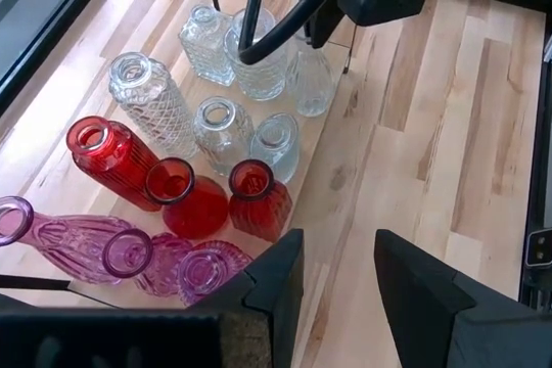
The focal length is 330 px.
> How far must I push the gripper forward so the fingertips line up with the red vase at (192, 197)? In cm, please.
18.6
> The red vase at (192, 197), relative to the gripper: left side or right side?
left
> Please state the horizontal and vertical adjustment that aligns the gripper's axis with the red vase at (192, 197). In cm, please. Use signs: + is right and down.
-12.3, 5.8
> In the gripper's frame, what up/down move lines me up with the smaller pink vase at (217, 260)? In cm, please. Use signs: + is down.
8.1
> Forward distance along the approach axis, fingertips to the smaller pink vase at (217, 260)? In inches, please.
4.6
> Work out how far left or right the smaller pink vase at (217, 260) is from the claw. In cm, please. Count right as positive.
-8.3
